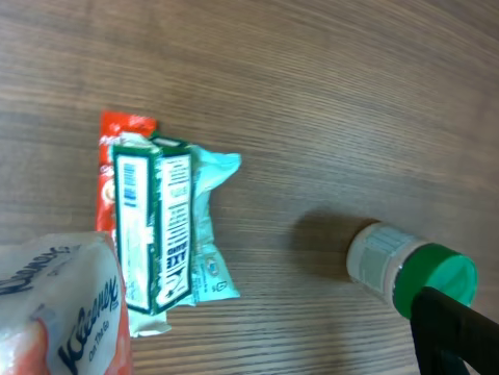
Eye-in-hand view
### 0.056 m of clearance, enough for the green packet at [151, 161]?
yes

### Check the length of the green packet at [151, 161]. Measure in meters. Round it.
0.09

